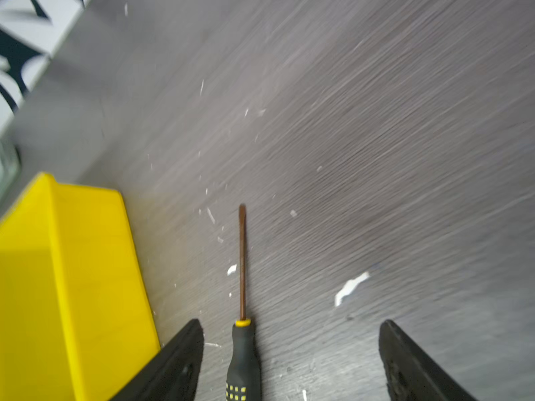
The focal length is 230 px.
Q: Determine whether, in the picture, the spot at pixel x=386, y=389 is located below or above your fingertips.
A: Below.
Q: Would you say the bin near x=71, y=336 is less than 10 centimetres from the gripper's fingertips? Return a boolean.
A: False
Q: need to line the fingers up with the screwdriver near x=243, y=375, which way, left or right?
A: Left.
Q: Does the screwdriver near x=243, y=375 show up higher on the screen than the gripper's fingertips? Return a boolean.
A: False.
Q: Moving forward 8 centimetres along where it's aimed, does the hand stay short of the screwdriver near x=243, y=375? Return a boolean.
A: False
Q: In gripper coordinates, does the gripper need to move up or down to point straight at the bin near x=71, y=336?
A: Down.
